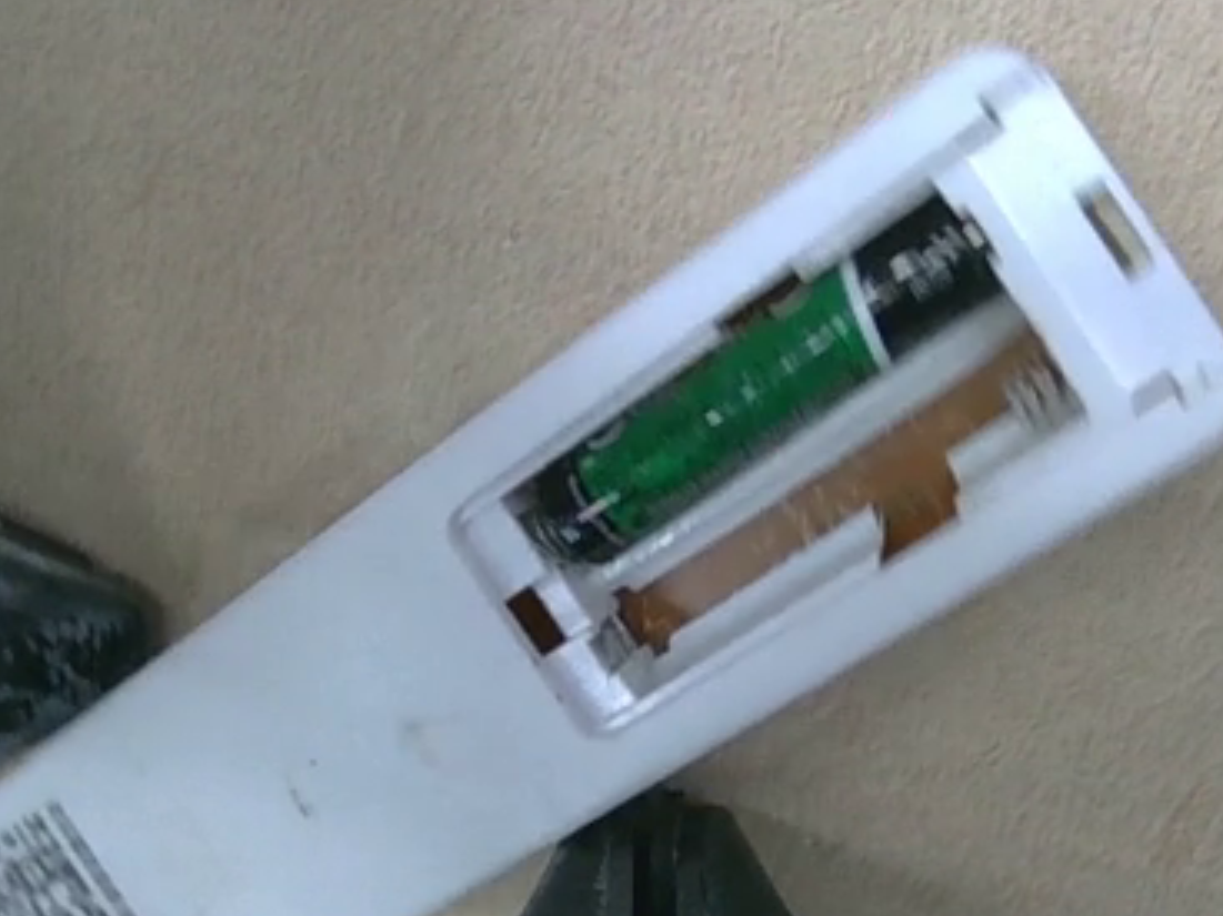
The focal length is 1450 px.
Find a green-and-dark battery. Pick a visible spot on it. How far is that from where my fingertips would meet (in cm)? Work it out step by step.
Where the fingertips would meet: pixel (661, 823), depth: about 14.8 cm
Green-and-dark battery: pixel (804, 348), depth: about 11.5 cm
Forward = object depth - fingertip depth = 11.5 - 14.8 = -3.3 cm
Right of the fingertips: about 1.2 cm
Down from the fingertips: about -4.3 cm
Distance = sqrt(forward^2 + right^2 + down^2) = sqrt((-3.3)^2 + 1.2^2 + (-4.3)^2) = 5.6 cm
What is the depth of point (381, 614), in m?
0.129
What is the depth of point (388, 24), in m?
0.135
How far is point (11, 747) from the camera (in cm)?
14.3
